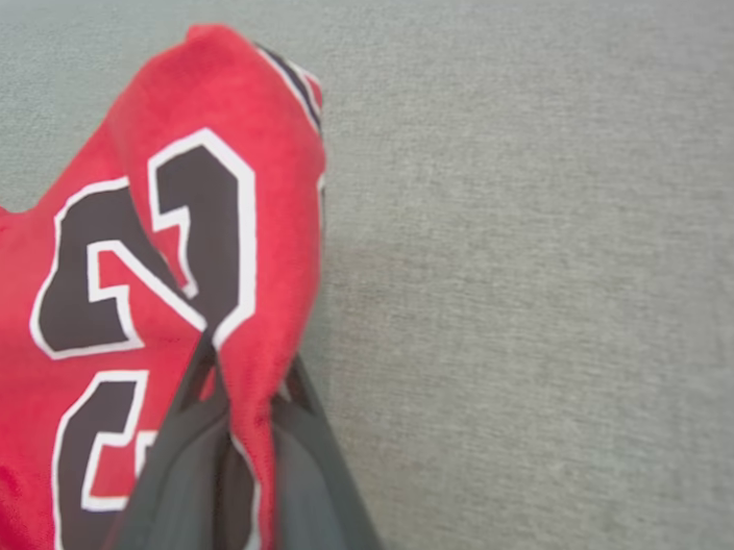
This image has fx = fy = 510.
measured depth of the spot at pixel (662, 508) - 150 mm
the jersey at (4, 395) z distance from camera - 121 mm
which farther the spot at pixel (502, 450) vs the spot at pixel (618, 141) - the spot at pixel (618, 141)
